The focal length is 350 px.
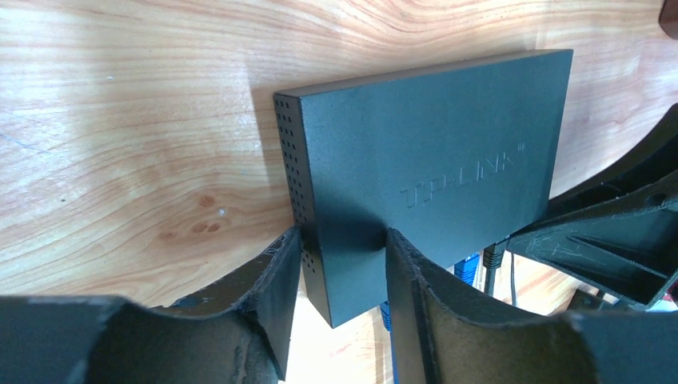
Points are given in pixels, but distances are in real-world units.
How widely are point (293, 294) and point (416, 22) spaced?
12.7cm

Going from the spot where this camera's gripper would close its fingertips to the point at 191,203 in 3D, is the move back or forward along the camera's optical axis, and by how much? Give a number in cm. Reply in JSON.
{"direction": "back", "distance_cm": 2.2}

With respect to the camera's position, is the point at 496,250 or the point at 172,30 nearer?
the point at 172,30

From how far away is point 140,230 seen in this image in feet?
0.396

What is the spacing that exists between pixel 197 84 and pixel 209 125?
1.4cm

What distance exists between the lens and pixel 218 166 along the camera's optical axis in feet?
0.421

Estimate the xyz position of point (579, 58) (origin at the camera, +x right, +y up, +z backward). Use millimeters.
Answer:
(159, 93, -231)

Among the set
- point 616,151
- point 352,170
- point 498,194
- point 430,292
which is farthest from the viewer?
point 616,151

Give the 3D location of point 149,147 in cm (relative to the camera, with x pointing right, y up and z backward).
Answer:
(-6.5, 1.6, -11.4)

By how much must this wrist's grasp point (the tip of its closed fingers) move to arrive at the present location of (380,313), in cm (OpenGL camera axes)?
(2.2, -5.2, -5.4)

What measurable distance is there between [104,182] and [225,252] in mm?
50

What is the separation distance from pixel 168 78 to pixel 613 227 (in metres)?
0.232

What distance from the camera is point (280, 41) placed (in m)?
0.126

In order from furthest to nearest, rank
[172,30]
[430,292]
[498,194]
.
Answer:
[498,194], [172,30], [430,292]

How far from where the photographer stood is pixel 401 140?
139 mm

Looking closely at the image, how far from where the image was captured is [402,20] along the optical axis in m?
0.150

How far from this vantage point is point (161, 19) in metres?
0.105

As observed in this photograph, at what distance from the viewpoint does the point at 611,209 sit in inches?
7.45

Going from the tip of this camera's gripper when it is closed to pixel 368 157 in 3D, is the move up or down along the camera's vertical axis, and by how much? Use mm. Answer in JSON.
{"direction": "up", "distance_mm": 32}

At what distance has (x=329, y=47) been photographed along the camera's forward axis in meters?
0.136

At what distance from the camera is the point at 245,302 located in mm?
73

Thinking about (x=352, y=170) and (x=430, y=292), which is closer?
(x=430, y=292)

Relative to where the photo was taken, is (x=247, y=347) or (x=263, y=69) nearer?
(x=247, y=347)

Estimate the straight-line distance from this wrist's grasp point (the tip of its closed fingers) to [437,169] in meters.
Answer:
0.052

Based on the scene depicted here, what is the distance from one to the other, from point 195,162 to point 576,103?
0.258m

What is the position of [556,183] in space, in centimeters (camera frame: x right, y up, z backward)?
(16.4, 0.9, -26.7)

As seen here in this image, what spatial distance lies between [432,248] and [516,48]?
0.410 feet
